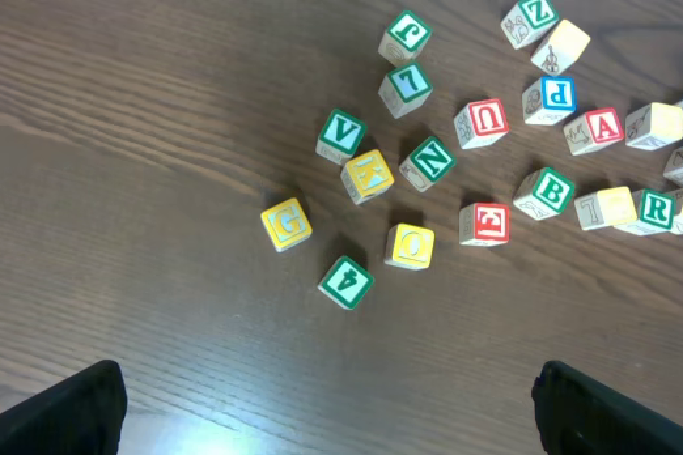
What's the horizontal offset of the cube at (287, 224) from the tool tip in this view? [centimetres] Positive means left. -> 2.9
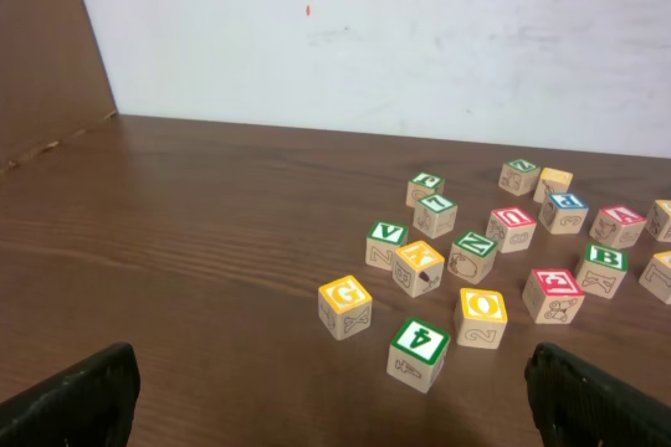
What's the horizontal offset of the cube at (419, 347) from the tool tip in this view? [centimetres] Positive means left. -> -5.8
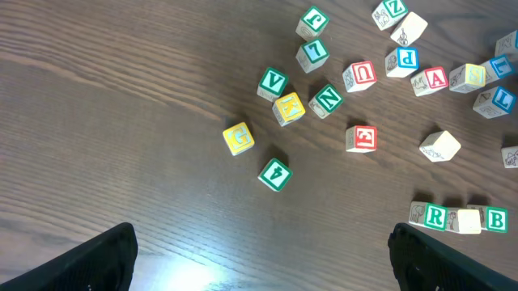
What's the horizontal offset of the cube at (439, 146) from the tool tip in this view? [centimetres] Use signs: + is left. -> -23.6
